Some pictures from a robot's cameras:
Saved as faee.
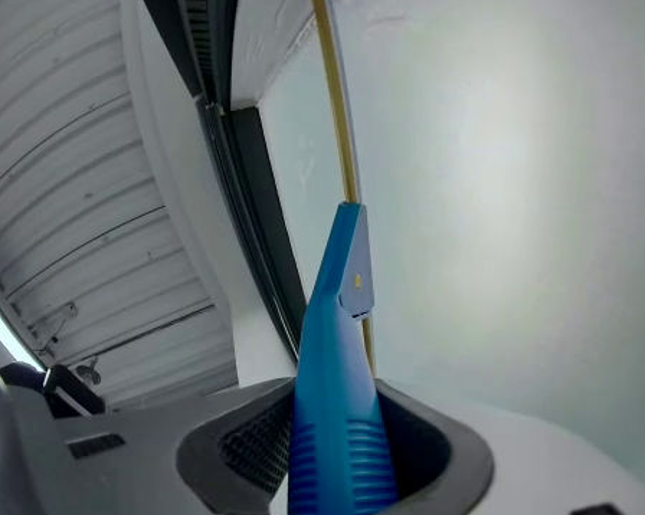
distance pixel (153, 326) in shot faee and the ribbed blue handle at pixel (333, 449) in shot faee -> Roughly 196.0 cm in a straight line.
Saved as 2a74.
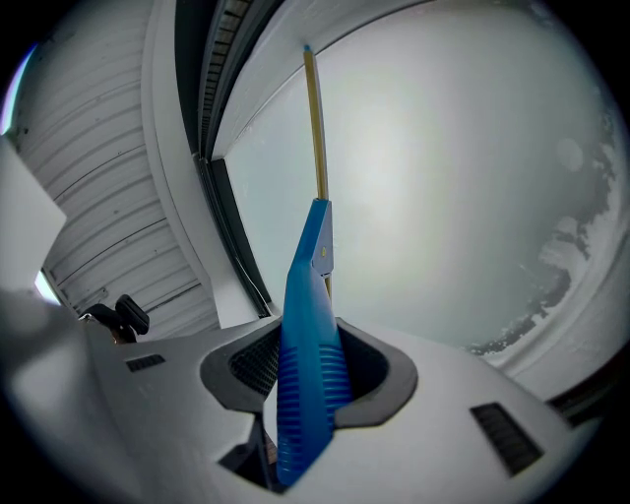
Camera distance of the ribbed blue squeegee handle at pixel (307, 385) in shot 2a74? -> The depth is 5.9 cm.
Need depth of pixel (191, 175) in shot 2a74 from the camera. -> That's 86.9 cm.
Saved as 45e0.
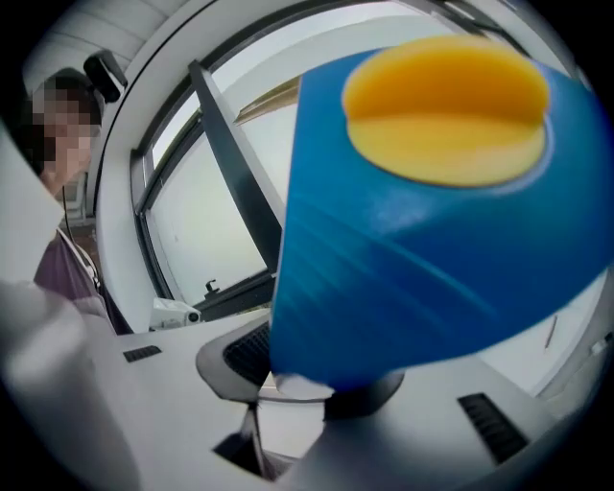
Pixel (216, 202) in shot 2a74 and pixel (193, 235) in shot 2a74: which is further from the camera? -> Pixel (193, 235) in shot 2a74 sits farther back.
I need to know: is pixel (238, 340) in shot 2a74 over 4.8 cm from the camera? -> Yep
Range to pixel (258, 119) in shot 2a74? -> Its depth is about 20.4 cm.
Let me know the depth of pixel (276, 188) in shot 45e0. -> It's roughly 47.4 cm from the lens.
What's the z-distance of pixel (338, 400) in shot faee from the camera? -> Maybe 7.2 cm.
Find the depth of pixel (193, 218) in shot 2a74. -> Its depth is about 98.8 cm.
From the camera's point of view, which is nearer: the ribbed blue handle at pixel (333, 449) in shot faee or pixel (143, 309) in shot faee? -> I'd say the ribbed blue handle at pixel (333, 449) in shot faee.
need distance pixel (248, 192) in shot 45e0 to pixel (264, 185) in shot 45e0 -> Just about 5.1 cm.
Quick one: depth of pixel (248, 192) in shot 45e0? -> Pixel (248, 192) in shot 45e0 sits about 38.5 cm away.
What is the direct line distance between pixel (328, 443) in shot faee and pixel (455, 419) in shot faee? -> Somewhere around 4.5 cm.
